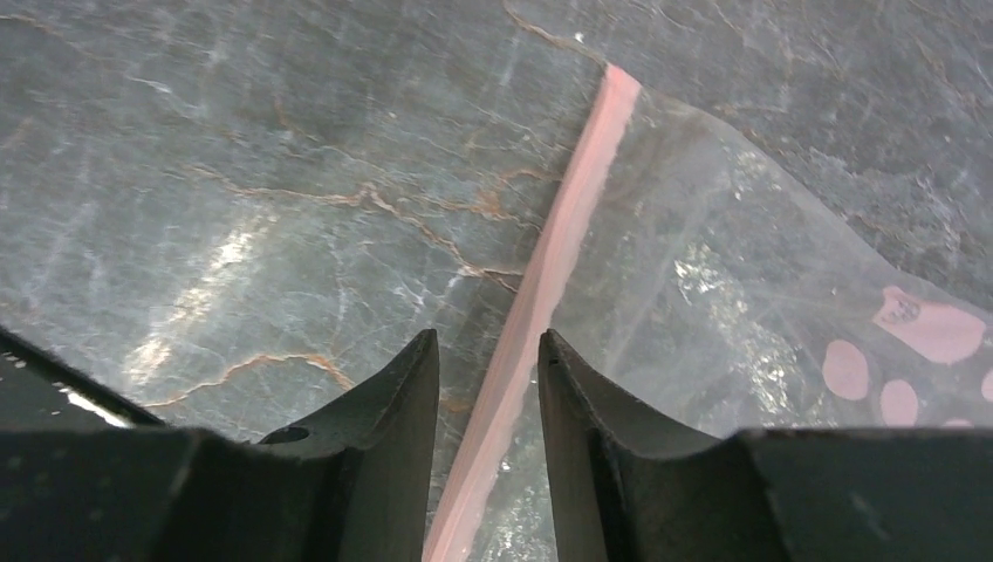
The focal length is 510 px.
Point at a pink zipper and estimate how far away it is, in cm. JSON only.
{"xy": [562, 223], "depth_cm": 20.5}
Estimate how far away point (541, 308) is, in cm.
20.5
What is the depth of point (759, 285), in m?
0.225
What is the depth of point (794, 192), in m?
0.225
